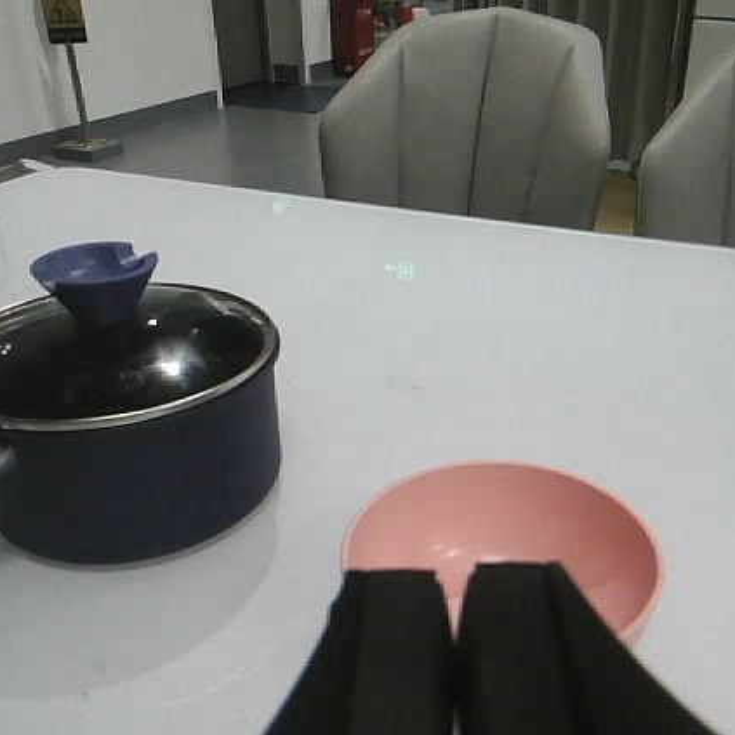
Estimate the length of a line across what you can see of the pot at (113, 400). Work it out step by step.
Physical size ~ 15.9 cm
Edge pixels: (43, 555), (150, 285)
Apparent size = sqrt((150 - 43)**2 + (555 - 285)**2) = 290 px
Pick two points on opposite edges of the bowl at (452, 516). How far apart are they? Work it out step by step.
Physical size ~ 13.1 cm
Edge pixels: (350, 529), (661, 563)
Apparent size = sqrt((661 - 350)**2 + (563 - 529)**2) = 313 px
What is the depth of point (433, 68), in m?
1.397
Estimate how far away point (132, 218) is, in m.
0.948
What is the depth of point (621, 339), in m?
0.682
